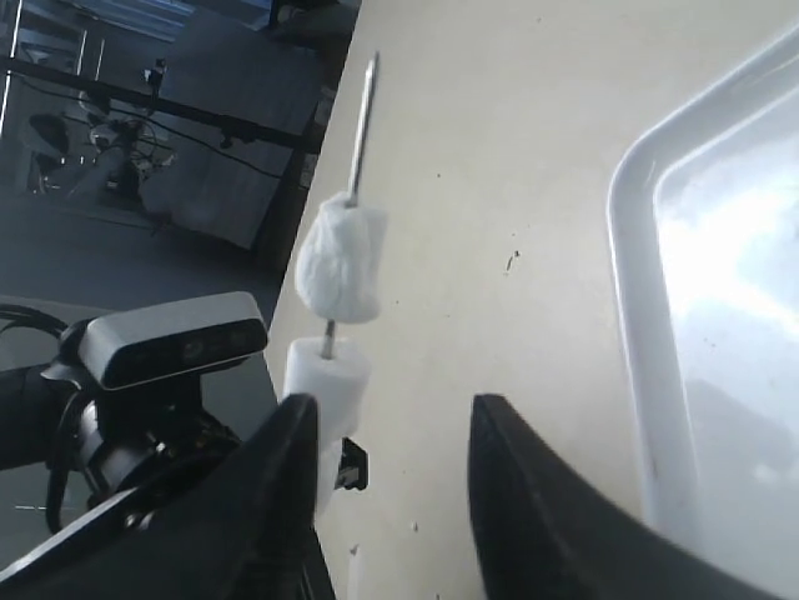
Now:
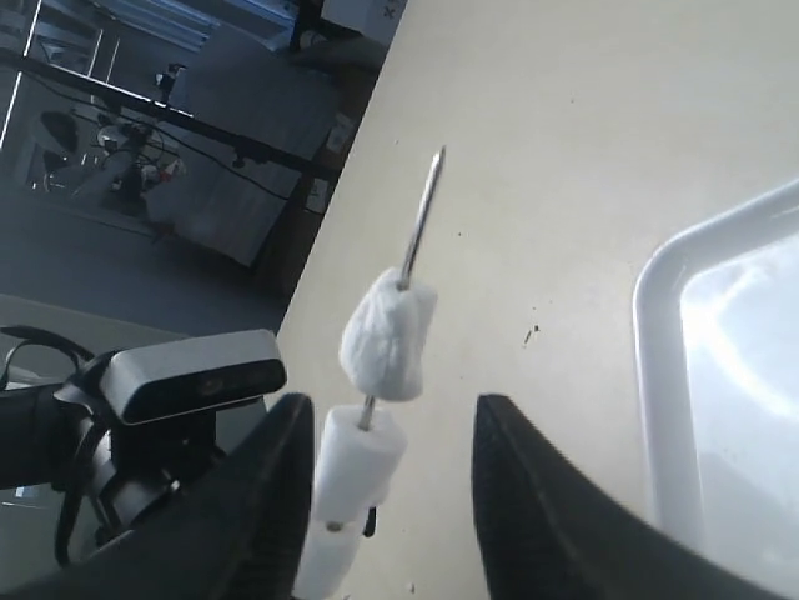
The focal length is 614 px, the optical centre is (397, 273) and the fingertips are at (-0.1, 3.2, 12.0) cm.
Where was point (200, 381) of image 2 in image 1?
[179, 344]
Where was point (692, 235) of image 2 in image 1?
[661, 129]
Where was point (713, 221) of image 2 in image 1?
[681, 110]
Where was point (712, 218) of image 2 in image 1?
[679, 107]
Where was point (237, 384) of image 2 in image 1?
[218, 346]
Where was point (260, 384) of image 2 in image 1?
[242, 345]
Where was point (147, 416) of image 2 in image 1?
[128, 381]
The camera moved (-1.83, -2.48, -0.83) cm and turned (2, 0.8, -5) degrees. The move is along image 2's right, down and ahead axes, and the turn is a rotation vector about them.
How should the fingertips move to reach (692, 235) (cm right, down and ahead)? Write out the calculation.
Same point in image 1: (661, 129)
Lens distortion: small
Corrected for the turn = (661, 129) rotated by (-2, -0.8, 5) degrees = (660, 175)
Parallax in y = 175 − 235 = -60 px
Pixels from centre = 175 − 273 = -98 px
Depth = (focal length × move down − pixels from centre × move ahead) / parallax = (614 × (-2.48) − (-98) × (-0.83)) / (-60) = (-1522.72 − 81.34) / (-60) = -1604.06 / (-60) = 26.7 cm
Right of the camera = (x − centre x) × depth / focal length = (692 − 397) × 26.7 / 614 = 12.8 cm
Down from the camera = (y − centre y) × depth / focal length = (235 − 273) × 26.7 / 614 = -1.7 cm
From the fingertips = (right, down, depth) − fingertips = (12.8, -1.7, 26.7) − (-0.1, 3.2, 12.0) = (12.9, -4.9, 14.7) cm
Between the fingers? no
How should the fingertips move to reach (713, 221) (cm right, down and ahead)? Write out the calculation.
Same point in image 1: (681, 110)
Lens distortion: small
Corrected for the turn = (681, 110) rotated by (-2, -0.8, 5) degrees = (680, 158)
Parallax in y = 158 − 221 = -63 px
Pixels from centre = 158 − 273 = -115 px
Depth = (focal length × move down − pixels from centre × move ahead) / parallax = (614 × (-2.48) − (-115) × (-0.83)) / (-63) = (-1522.72 − 95.45) / (-63) = -1618.17 / (-63) = 25.7 cm
Right of the camera = (x − centre x) × depth / focal length = (713 − 397) × 25.7 / 614 = 13.2 cm
Down from the camera = (y − centre y) × depth / focal length = (221 − 273) × 25.7 / 614 = -2.2 cm
From the fingertips = (right, down, depth) − fingertips = (13.2, -2.2, 25.7) − (-0.1, 3.2, 12.0) = (13.3, -5.4, 13.7) cm
Between the fingers? no
